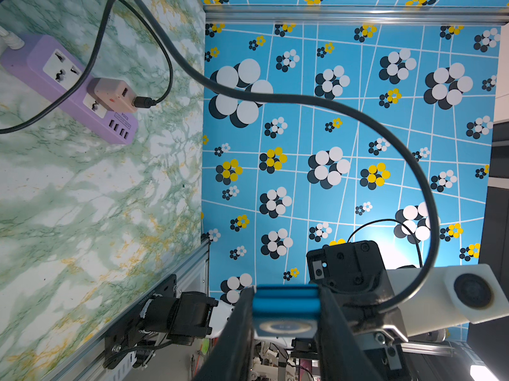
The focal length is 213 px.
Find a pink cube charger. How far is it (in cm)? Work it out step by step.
Position in the image: (112, 93)
Edge pixels: (111, 110), (114, 79)
Apparent span = sqrt((114 - 111)^2 + (110 - 79)^2) = 31 px
Physical span: about 4.3 cm
Distance = focal length * physical span / apparent span = 213 * 4.3 / 31 = 29.5 cm
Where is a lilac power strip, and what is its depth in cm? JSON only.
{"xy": [63, 86], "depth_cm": 25.9}
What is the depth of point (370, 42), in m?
0.71
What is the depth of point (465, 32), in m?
0.68
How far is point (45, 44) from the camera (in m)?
0.24
